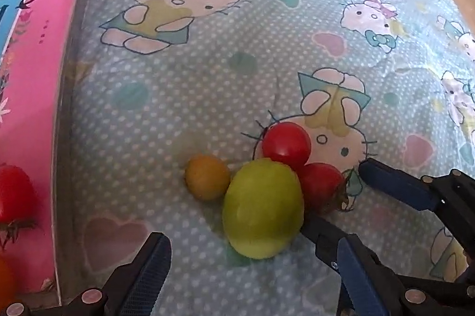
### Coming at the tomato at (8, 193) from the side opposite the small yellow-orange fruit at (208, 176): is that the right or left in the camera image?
left

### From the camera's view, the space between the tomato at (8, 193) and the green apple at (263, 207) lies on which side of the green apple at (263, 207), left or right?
left

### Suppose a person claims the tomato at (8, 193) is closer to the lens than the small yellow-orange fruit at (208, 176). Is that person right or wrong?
right

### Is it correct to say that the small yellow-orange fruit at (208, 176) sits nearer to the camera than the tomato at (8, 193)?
no

